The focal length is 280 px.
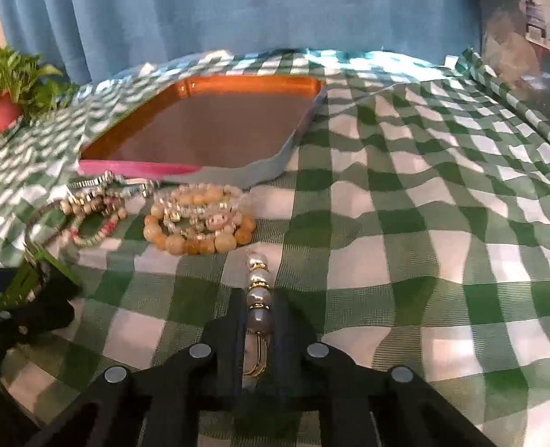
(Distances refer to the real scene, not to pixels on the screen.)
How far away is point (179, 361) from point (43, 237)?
222 millimetres

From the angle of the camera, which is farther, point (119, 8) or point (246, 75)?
point (119, 8)

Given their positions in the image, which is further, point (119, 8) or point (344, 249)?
point (119, 8)

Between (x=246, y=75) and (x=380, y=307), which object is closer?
(x=380, y=307)

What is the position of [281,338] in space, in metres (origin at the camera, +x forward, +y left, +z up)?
(0.082, -0.002, -0.036)

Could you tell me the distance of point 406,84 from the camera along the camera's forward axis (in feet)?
1.087

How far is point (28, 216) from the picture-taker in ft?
0.695

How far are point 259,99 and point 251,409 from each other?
343 mm

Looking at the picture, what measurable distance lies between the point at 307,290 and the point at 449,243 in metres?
0.086

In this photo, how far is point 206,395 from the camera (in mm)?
59

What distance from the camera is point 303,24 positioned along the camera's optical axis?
16.56 inches

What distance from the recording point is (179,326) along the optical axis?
0.427 feet

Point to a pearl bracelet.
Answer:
(259, 281)

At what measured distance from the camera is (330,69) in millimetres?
415

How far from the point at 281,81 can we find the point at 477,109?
29.9 centimetres

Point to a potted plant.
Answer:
[4,96]

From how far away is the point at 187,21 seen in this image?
19.00 inches

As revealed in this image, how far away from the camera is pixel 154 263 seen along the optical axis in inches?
6.29

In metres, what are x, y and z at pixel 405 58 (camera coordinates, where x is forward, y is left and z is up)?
(0.445, -0.272, 0.335)

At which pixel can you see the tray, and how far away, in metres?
[135,167], 0.216 metres
